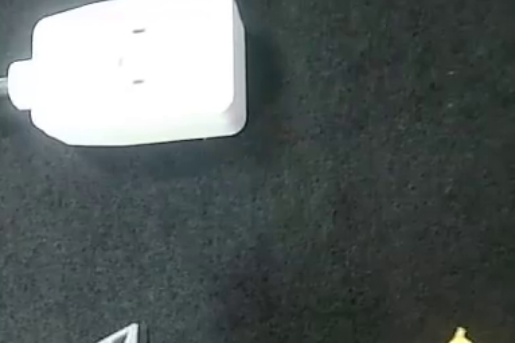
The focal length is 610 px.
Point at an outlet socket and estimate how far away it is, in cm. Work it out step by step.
Position in the image: (136, 63)
Edges: (9, 81), (243, 56)
Apparent size = √((243 − 9)² + (81 − 56)²) = 235 px
True size ≈ 5.0 cm
Depth = focal length × true size ÷ apparent size = 610 × 5.0 ÷ 235 = 13.0 cm
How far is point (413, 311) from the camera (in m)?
0.115
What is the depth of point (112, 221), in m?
0.137
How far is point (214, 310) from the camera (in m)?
0.127
